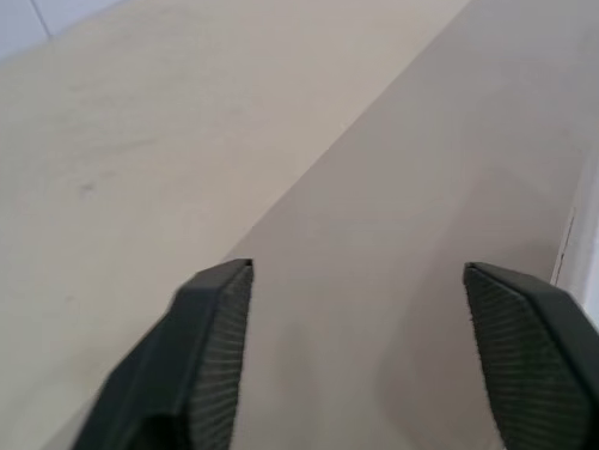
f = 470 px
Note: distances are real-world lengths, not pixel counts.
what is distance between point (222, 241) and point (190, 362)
Straight line: 8.9 inches.

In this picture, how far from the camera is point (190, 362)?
That's 2.5 inches.

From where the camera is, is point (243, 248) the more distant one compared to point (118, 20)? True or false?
false

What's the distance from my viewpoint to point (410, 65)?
Somewhere near 16.1 inches.

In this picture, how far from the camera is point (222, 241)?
The depth is 11.3 inches.

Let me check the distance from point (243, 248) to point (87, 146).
Roughly 6.3 inches.

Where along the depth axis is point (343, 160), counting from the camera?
Maybe 12.9 inches.

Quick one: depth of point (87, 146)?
It's about 14.1 inches away.

